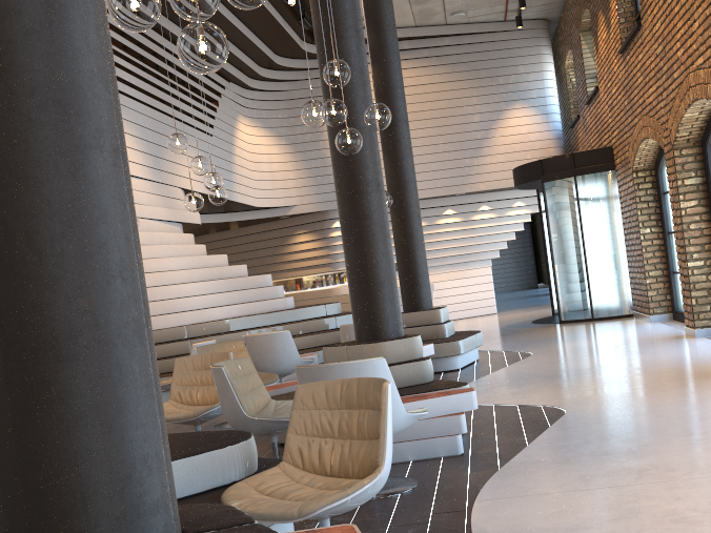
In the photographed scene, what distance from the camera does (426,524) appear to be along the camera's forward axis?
4.31 meters

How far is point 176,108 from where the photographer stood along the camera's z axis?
14358 mm

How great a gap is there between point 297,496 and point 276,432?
2.27m

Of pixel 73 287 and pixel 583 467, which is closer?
pixel 73 287

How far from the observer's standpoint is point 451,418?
229 inches

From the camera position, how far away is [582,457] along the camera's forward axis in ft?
17.1

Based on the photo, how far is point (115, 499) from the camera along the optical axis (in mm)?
1656

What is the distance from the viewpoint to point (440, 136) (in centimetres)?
1948

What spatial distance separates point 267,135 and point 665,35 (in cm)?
1010

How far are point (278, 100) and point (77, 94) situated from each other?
58.4 ft

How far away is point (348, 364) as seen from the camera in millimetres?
4856

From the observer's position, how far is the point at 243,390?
20.5 feet

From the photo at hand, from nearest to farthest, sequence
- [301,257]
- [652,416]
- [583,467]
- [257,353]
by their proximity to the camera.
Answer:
[583,467], [652,416], [257,353], [301,257]

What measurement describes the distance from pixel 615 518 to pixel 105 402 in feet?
9.52

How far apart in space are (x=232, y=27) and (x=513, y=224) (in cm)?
839

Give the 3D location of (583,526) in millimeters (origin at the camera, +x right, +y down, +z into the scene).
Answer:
(977, 1114, 3909)

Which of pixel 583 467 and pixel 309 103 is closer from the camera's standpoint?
pixel 583 467

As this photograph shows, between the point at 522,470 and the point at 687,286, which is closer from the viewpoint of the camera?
the point at 522,470

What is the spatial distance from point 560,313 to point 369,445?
12.2 meters

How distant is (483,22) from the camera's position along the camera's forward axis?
63.9 ft

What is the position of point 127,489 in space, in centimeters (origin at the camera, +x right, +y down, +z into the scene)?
(-41, 41, 167)

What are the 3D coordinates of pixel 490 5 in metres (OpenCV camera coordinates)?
(2.64, -5.07, 18.30)

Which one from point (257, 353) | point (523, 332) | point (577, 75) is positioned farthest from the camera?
point (577, 75)
